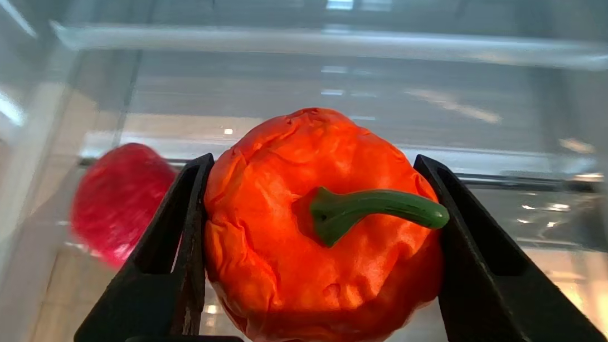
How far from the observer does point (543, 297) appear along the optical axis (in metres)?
0.073

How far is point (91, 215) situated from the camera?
210 mm

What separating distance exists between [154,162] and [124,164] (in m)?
0.018

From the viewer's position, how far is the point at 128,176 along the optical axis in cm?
21.6

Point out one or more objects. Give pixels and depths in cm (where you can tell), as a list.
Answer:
- green stem (374, 208)
- dull pinkish-red round fruit (118, 199): 21.2 cm
- bright red pepper (319, 238)

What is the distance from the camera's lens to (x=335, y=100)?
357 millimetres

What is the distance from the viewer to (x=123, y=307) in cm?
6.7

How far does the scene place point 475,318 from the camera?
79 mm

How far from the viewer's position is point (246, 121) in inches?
14.01

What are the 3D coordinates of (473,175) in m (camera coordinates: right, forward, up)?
(0.150, 0.326, -0.004)

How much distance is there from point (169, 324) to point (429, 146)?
30.3 centimetres

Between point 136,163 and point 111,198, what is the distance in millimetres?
26

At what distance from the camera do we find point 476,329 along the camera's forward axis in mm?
79

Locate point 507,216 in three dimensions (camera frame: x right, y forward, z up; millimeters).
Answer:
(174, 315, -39)
